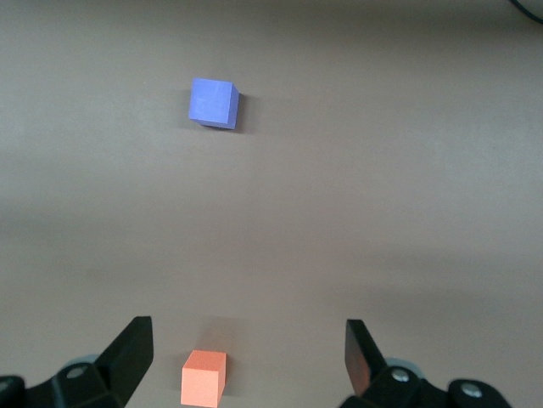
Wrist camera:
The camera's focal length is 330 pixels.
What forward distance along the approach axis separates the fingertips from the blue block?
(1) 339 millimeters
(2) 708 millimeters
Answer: 1
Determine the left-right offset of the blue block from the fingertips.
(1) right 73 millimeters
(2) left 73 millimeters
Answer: 2
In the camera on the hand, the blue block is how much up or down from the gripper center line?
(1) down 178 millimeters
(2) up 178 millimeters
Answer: 2
